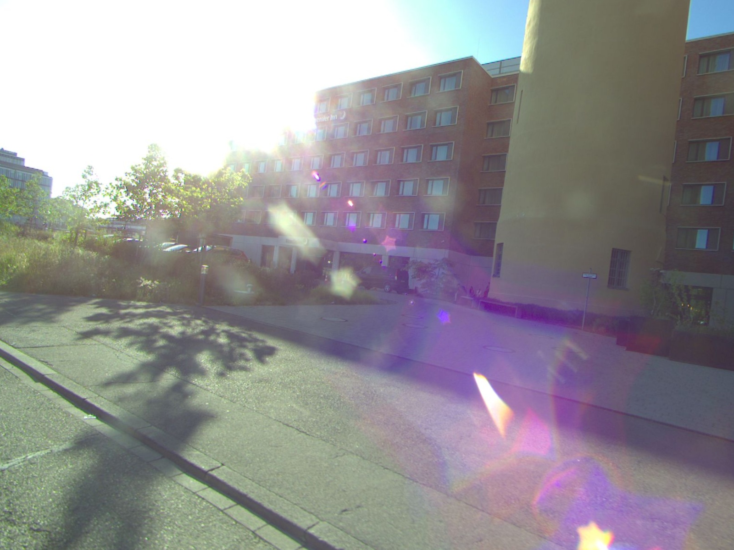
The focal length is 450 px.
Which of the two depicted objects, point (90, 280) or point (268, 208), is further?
point (268, 208)

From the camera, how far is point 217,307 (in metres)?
12.6

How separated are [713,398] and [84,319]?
11.3 meters

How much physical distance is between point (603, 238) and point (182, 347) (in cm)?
2008

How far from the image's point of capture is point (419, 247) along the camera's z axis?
40.7m

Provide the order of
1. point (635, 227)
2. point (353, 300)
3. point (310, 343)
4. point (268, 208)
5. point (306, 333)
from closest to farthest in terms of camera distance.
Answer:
point (310, 343), point (306, 333), point (353, 300), point (635, 227), point (268, 208)

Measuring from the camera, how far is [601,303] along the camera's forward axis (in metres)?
21.1

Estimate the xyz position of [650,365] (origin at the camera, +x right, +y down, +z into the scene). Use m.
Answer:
(6.84, 2.10, 10.45)

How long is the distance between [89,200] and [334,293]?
21620 millimetres

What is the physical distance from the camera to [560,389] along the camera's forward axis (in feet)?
24.0

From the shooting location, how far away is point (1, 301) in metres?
9.50

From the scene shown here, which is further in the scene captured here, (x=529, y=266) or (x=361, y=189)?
(x=361, y=189)

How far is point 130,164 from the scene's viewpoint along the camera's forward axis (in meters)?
22.3

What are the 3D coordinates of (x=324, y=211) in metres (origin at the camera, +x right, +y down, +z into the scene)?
(-4.52, -6.54, 49.40)

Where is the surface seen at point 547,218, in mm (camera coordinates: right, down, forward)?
(9107, -2732, 22279)

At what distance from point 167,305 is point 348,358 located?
19.7 feet

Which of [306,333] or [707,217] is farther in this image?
[707,217]

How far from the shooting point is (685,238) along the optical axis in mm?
37699

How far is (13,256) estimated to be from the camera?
13104 mm

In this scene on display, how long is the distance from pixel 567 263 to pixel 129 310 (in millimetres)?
18841

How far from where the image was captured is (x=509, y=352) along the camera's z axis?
10384 mm

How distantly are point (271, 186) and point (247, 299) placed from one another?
43.4 meters

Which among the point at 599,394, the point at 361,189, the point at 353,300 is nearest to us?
the point at 599,394
